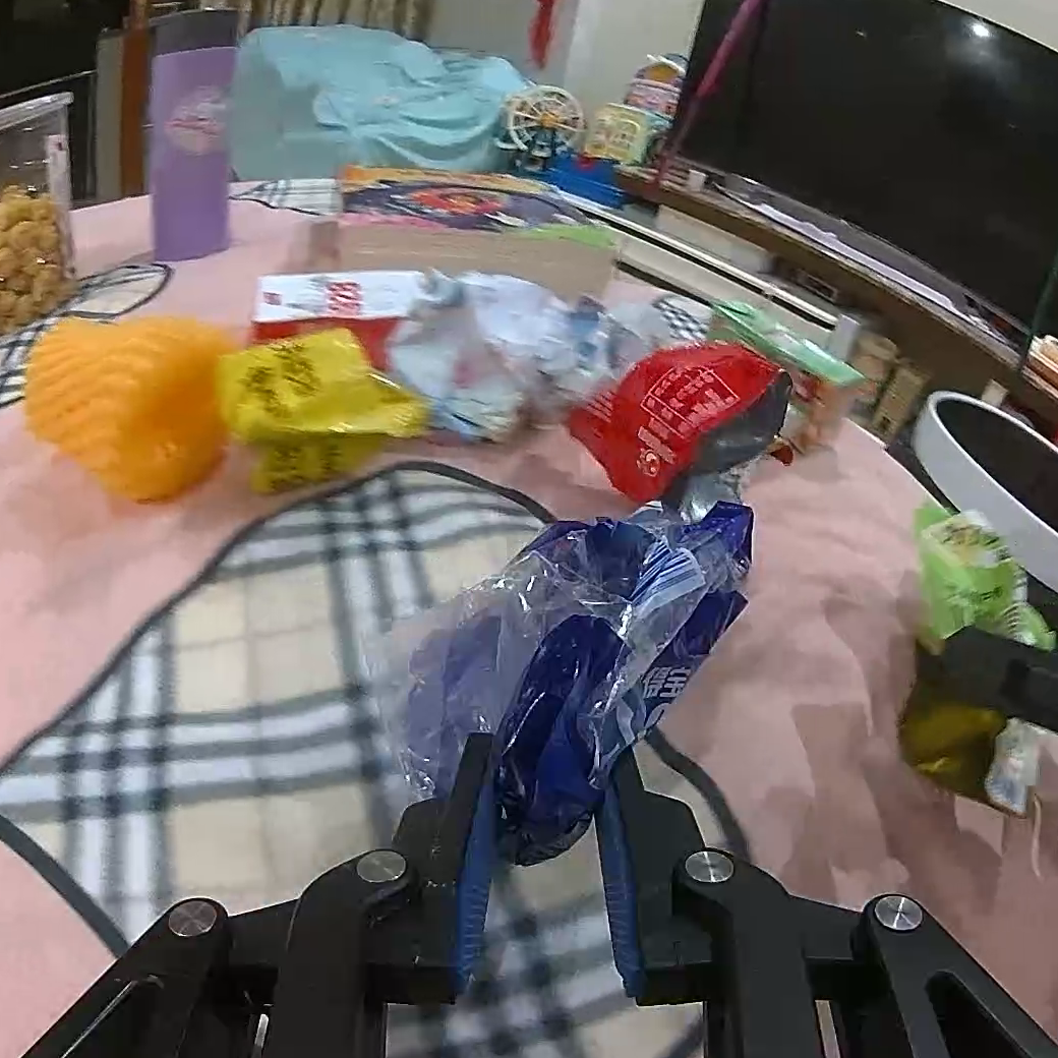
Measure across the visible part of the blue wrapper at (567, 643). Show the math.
Real span: about 4.5 cm
Endpoints: (481, 582), (663, 711)
Apparent span = sqrt((663 - 481)^2 + (711 - 582)^2) = 223 px
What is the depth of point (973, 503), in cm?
29.5
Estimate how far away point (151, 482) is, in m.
0.17
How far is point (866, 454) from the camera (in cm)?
31.5
